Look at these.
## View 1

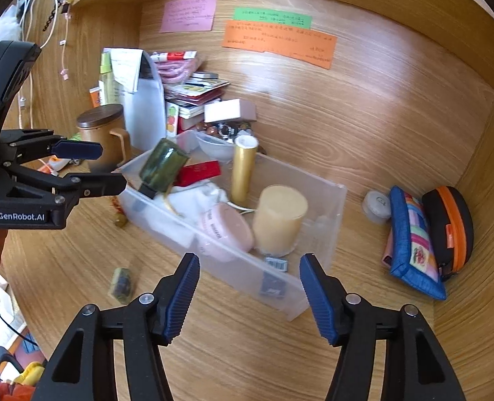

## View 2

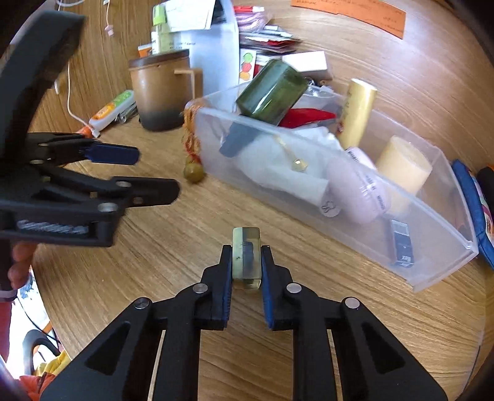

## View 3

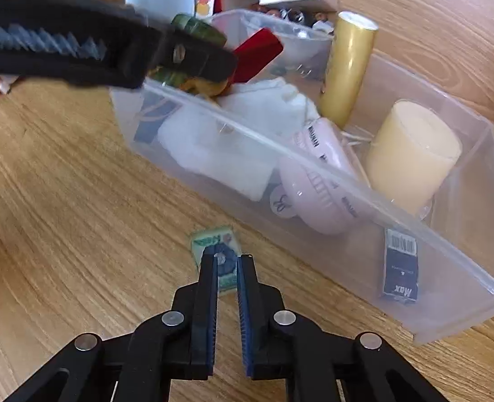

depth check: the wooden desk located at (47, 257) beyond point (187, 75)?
yes

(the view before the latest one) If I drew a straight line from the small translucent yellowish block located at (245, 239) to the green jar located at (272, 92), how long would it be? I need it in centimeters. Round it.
11 centimetres

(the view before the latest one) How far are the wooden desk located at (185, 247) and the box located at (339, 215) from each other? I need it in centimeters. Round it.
12 centimetres

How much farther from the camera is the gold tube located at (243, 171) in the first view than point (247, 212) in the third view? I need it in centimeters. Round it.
9 centimetres

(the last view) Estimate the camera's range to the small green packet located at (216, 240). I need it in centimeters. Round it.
16 centimetres

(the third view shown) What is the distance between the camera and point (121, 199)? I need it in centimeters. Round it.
17 centimetres

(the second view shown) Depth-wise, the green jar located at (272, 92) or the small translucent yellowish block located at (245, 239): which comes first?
the small translucent yellowish block

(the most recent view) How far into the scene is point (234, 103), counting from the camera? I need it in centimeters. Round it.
16 centimetres

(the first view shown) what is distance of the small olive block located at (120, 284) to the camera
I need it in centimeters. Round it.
17 centimetres

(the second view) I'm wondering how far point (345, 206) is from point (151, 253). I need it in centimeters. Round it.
15 centimetres

